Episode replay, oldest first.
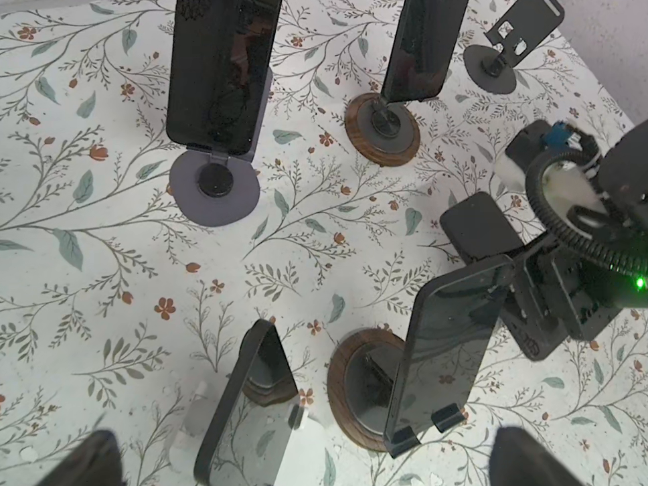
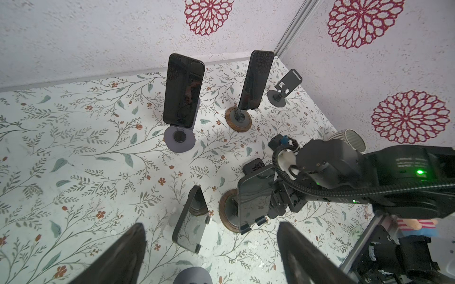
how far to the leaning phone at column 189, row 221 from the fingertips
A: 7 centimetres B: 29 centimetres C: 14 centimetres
C
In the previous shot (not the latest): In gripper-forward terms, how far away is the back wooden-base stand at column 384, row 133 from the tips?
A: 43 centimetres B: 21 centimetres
A
